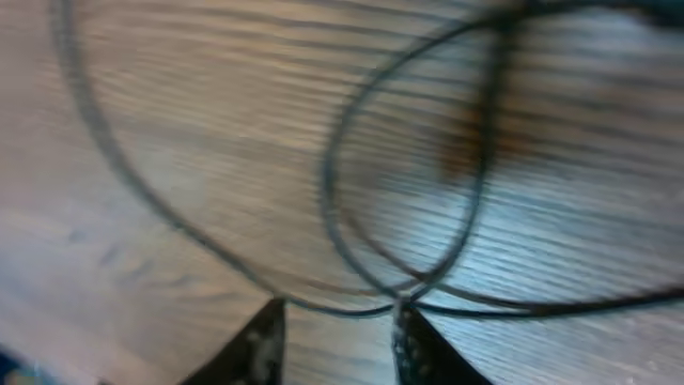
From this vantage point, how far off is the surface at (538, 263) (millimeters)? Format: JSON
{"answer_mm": 113}

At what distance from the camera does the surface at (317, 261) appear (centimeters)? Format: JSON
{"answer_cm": 15.2}

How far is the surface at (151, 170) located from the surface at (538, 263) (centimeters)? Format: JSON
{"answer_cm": 17.2}

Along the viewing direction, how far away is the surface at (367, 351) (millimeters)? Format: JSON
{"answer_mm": 165}

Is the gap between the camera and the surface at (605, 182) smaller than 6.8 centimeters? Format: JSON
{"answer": false}

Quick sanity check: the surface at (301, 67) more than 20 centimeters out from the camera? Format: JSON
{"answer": false}

